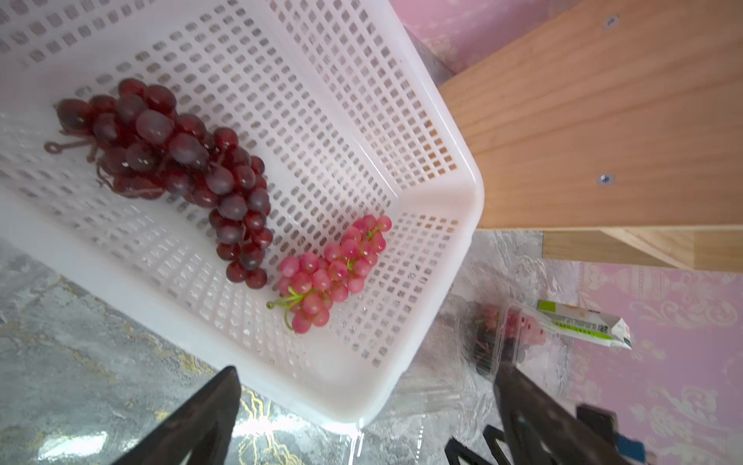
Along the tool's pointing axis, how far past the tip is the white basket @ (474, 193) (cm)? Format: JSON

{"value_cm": 20.7}

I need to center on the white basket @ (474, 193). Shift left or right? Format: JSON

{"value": "right"}

